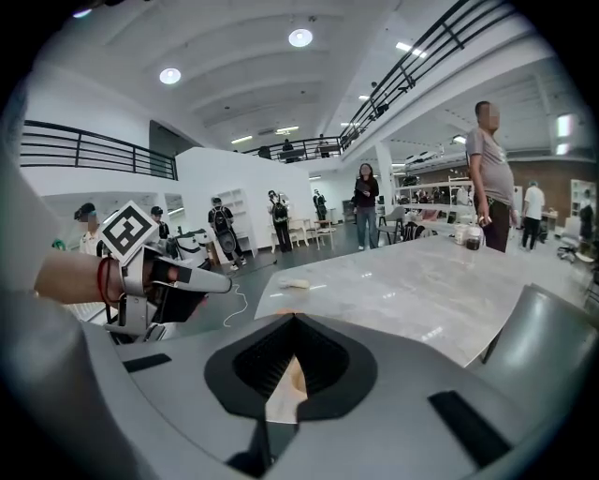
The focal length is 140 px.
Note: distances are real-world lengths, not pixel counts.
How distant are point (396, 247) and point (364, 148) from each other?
3.99 metres

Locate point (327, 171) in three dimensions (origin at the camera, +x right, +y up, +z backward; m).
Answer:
(1.310, 2.950, -5.227)

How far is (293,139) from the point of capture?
22.849ft

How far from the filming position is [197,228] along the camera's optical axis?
11.978ft

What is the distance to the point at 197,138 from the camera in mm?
4540

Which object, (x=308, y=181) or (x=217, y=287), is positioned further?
(x=308, y=181)

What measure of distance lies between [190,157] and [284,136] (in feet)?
18.39

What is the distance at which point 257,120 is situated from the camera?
532.7cm

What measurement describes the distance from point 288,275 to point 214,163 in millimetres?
4178

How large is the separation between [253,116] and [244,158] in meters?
3.88

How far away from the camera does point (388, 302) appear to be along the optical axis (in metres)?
0.35

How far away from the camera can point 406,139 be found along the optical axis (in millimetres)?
2784

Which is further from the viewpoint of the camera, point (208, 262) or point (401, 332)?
point (208, 262)

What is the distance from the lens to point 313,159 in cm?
475.3

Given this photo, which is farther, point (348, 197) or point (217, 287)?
point (348, 197)

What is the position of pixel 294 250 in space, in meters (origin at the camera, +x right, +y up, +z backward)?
(-0.004, -0.156, -3.497)

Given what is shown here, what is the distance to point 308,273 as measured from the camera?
25.83 inches

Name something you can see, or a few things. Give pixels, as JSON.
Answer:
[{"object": "container", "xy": [298, 382]}]
